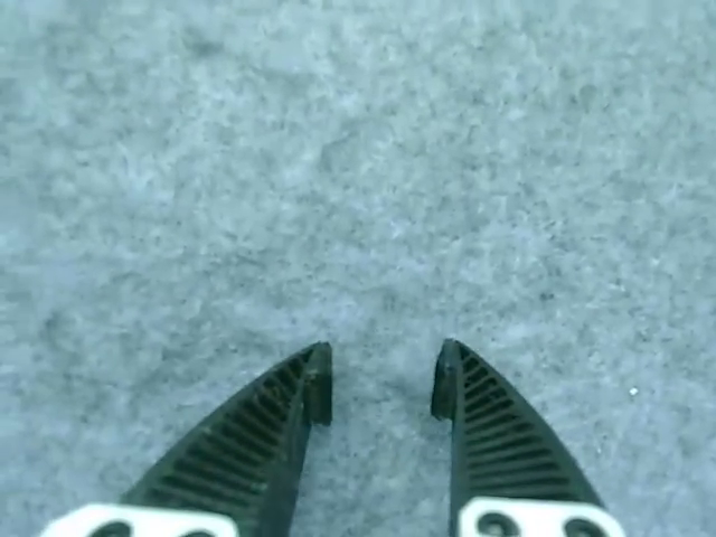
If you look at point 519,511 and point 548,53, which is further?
point 548,53

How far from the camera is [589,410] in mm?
127

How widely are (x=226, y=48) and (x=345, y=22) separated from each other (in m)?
0.030

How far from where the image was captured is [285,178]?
123mm

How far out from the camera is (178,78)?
122 mm

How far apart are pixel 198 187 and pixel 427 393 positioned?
74 millimetres

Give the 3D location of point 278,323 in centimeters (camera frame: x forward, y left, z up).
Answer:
(12.0, 2.2, -1.3)

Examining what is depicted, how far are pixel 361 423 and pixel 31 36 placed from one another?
12.1cm

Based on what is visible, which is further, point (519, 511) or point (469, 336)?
point (469, 336)

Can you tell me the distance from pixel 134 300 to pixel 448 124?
87mm

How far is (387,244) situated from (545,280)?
0.041m

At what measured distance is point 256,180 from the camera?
122 millimetres

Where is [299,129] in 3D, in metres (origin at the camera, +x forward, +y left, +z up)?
(0.124, 0.018, 0.034)

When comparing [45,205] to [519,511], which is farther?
[45,205]

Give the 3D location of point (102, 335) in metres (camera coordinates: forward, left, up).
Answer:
(0.116, 0.061, -0.015)

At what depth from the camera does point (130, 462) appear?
0.114 m

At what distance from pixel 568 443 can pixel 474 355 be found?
0.038 meters

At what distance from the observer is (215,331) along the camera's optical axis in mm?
118

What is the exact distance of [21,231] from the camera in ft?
0.378

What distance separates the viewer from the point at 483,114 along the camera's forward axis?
0.426 ft

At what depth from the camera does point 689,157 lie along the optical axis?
136 mm
